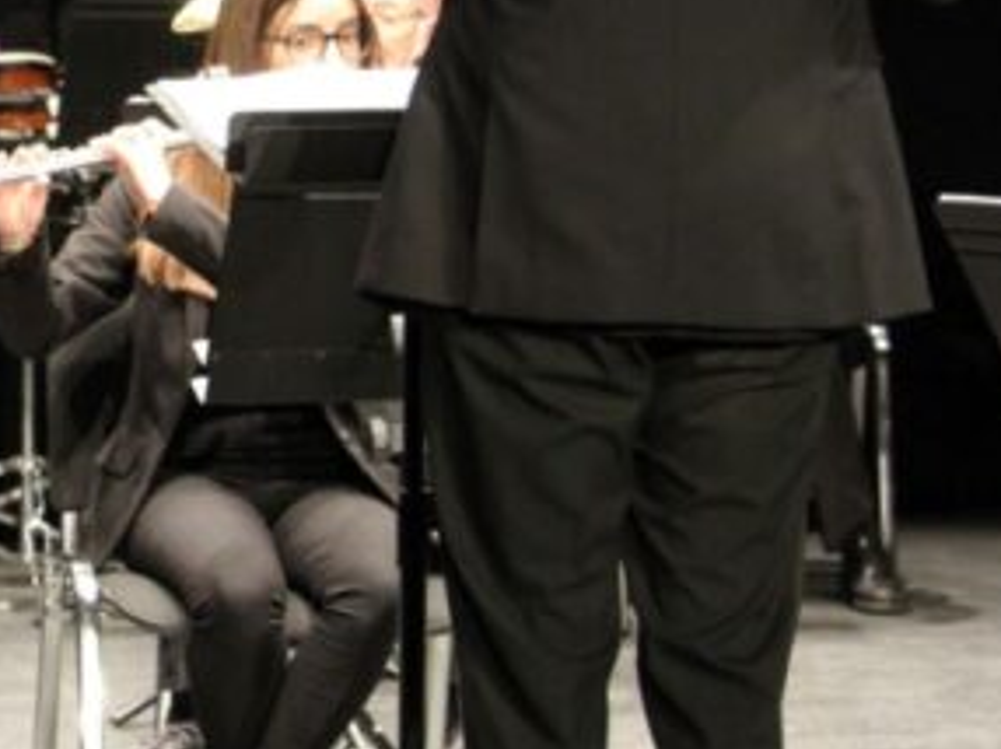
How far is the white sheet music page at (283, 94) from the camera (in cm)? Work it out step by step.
Opposite edges: (158, 114), (419, 73)
True span ≈ 27.9 cm
Span in the image = √((419 − 158)² + (114 − 73)²) = 264 px
Focal length ≈ 6350 px
Depth = focal length × true span / span in the image = 6350 × 27.9 / 264 = 671.1 cm
